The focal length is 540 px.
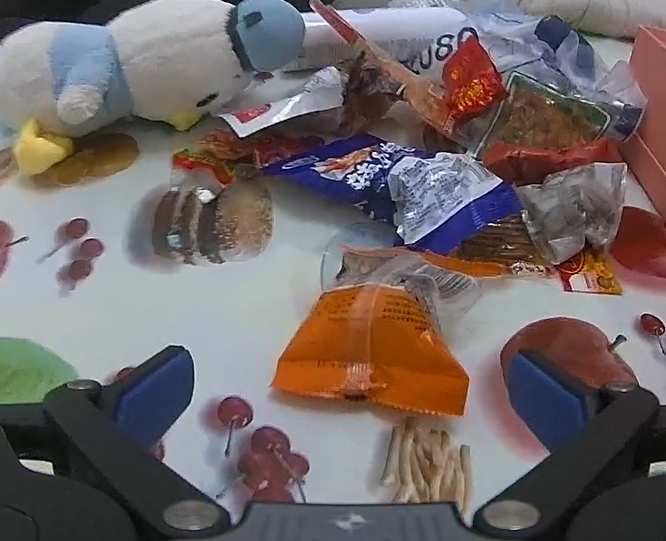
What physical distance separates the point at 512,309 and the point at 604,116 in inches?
8.41

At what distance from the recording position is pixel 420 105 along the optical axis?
1.382 feet

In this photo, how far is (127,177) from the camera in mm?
392

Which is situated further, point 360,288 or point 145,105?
point 145,105

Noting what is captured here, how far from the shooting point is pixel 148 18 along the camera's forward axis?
1.197 ft

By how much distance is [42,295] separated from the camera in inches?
11.90

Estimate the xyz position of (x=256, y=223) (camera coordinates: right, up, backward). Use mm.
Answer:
(-51, 31, -362)

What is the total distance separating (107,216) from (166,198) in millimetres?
45

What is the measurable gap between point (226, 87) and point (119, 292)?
198mm

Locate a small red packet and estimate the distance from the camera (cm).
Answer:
(470,82), 44.3 cm

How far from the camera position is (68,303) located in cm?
30.0

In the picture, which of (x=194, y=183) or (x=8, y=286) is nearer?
(x=8, y=286)

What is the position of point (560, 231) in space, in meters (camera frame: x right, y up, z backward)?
(0.152, 0.024, -0.340)

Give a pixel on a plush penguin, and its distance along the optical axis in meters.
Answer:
(122, 64), 0.368 meters

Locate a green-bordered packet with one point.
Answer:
[549,114]

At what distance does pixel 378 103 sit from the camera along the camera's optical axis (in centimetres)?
43.4

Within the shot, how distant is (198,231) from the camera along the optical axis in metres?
0.354

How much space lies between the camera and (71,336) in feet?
0.930

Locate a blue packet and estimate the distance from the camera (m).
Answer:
(412, 179), 0.333 m

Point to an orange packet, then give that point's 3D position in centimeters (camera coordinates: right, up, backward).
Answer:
[368, 346], at (1.7, -3.6, -25.7)

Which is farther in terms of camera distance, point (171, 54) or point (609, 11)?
point (609, 11)

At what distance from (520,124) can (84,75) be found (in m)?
0.346
